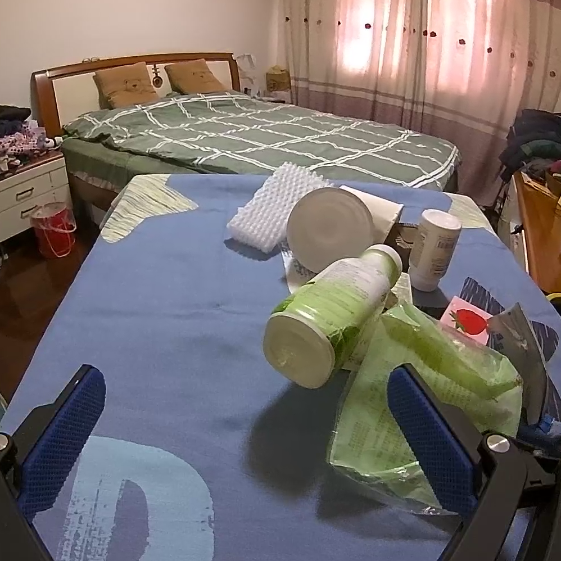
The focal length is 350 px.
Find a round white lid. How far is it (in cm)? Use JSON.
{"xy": [329, 225], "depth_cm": 35.6}
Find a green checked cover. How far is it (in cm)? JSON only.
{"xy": [226, 131], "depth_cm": 172.5}
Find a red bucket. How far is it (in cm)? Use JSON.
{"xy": [51, 222], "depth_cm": 164.4}
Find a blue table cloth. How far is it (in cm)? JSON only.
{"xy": [202, 512], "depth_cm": 17.4}
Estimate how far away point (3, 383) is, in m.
1.06
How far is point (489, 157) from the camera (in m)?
2.23
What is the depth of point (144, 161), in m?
1.42
